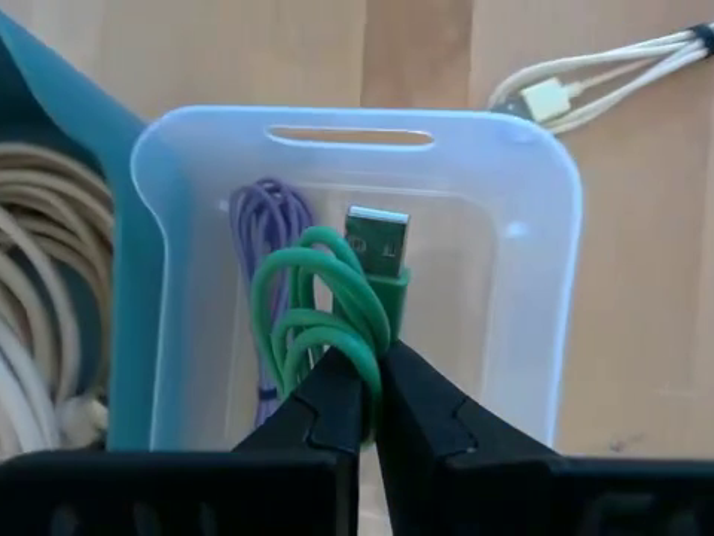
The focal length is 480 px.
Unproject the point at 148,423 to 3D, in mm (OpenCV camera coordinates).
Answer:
(-83, 62, 183)

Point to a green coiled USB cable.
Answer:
[335,307]

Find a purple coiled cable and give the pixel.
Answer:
[258,238]

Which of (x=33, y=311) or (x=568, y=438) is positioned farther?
(x=568, y=438)

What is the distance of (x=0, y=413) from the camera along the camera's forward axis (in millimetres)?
148

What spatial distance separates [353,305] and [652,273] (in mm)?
160

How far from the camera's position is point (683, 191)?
20.2 centimetres

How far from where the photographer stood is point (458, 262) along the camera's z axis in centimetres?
21.6

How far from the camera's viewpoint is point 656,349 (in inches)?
8.04

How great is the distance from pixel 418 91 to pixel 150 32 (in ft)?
0.47

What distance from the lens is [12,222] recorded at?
0.17 metres

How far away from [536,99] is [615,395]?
0.13 metres

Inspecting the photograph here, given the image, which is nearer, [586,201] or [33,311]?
[33,311]

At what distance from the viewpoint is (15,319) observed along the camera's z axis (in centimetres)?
16.6

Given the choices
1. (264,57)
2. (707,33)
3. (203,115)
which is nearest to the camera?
(203,115)

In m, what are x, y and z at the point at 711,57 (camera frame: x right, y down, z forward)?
(0.138, -0.082, 0.200)

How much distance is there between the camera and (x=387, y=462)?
8.4cm

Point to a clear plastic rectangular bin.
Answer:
(536, 313)

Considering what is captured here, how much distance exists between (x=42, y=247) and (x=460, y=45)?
19.5cm

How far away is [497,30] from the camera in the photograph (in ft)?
0.70
